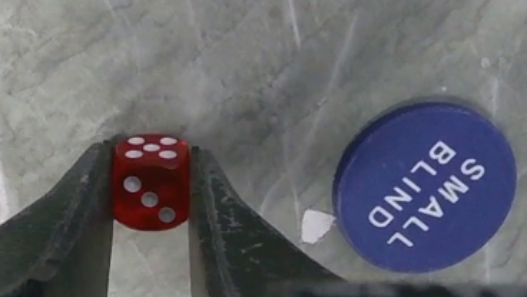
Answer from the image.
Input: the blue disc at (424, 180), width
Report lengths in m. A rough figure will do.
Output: 0.05
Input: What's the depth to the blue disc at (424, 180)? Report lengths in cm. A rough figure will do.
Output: 16
